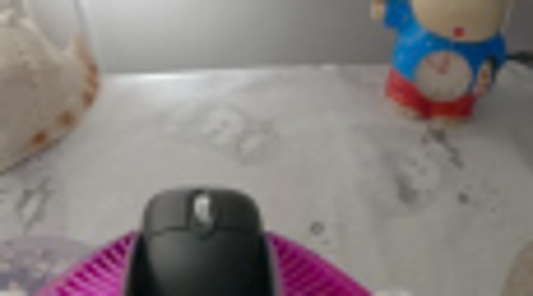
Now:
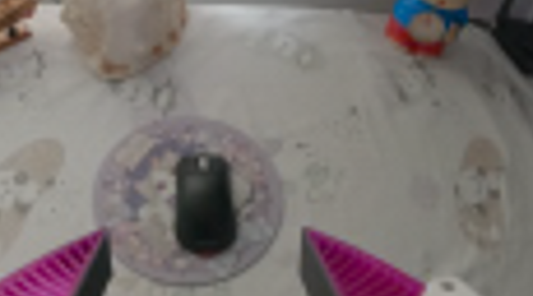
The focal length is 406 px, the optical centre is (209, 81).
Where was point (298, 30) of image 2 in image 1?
[249, 100]
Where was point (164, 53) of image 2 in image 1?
[50, 141]
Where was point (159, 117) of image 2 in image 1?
[18, 233]
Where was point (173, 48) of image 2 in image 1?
[65, 135]
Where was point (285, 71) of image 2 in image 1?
[212, 166]
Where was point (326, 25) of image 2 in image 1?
[293, 89]
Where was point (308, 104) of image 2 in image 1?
hidden
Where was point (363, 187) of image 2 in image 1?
out of view
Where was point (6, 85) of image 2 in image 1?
out of view
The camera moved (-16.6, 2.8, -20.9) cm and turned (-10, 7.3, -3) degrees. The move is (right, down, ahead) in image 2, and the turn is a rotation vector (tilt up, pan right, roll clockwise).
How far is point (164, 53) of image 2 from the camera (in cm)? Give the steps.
In image 1: (50, 141)
Lens distortion: too large to triangulate
Depth by eye ≈ 62.6 cm
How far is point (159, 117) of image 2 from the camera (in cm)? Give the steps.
In image 1: (18, 233)
Lens distortion: too large to triangulate
Depth by eye ≈ 53.9 cm
